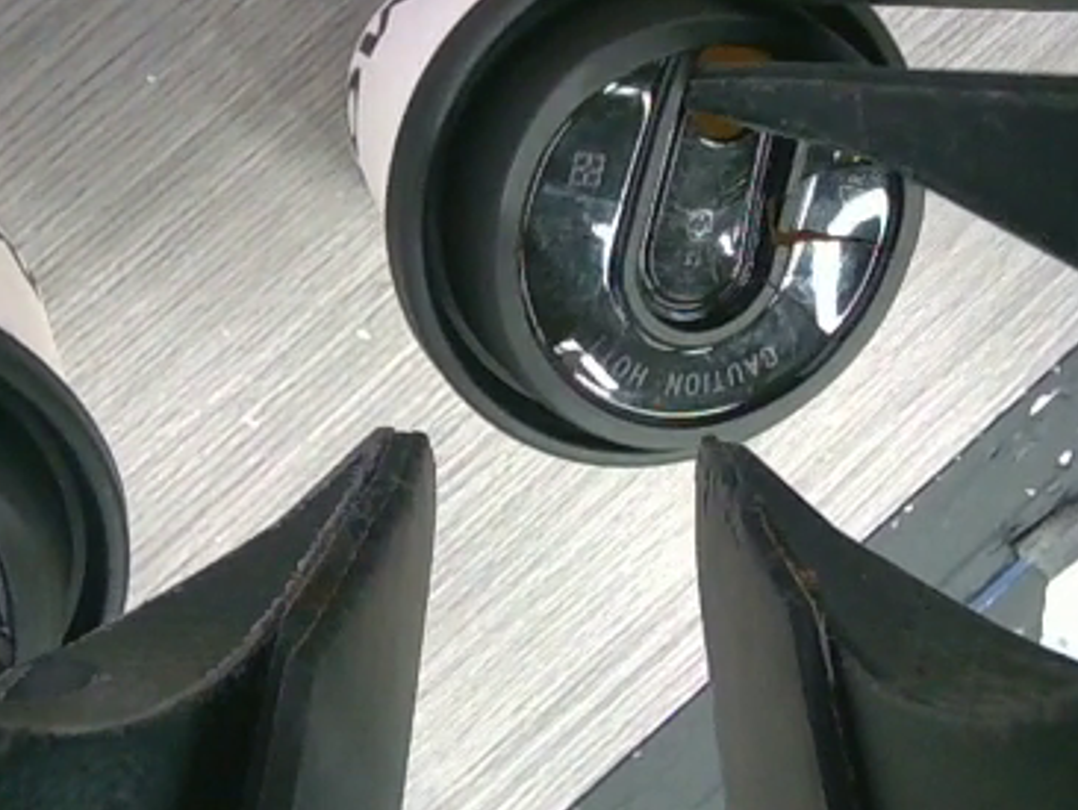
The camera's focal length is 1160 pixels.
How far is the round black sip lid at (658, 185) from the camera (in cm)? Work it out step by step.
Physical span ≈ 7.3 cm
Edge pixels: (523, 436), (758, 1)
Span in pixels = √((758 − 523)² + (436 − 1)²) = 494 px
Depth = focal length × physical span / span in pixels = 1160 × 7.3 / 494 = 17.1 cm
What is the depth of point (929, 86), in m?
0.124
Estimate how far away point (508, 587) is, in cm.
33.1
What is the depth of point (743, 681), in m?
0.105
